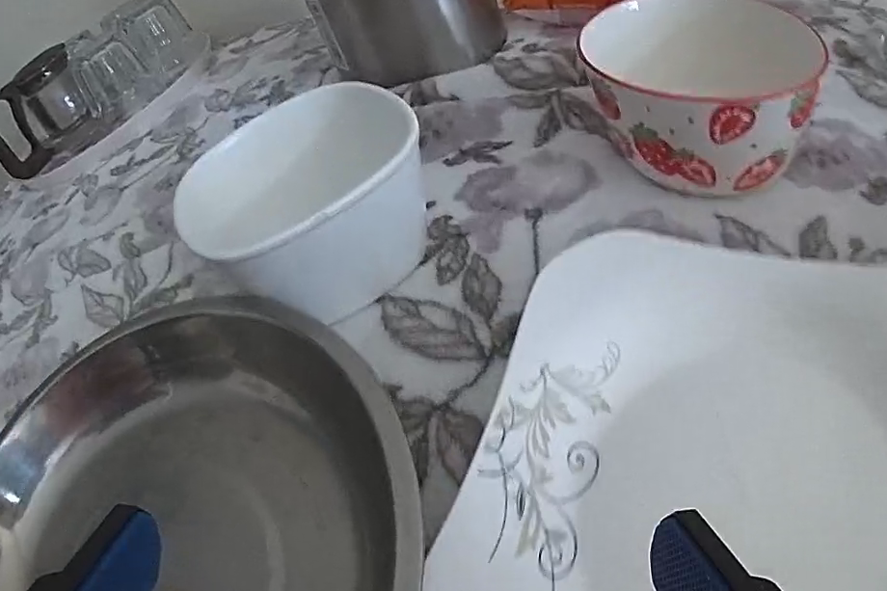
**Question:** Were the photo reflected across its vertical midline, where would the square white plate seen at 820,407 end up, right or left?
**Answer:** left

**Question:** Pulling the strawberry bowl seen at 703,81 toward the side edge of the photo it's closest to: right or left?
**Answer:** right

